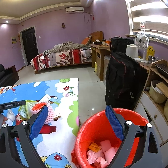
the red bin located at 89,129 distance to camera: 0.247 meters
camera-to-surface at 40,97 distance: 0.408 meters
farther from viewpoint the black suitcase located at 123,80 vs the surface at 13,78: The surface at 13,78
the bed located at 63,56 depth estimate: 2.112 meters
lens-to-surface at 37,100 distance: 0.387 meters
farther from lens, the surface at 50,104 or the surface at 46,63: The surface at 46,63
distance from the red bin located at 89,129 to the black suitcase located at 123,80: 0.531 meters
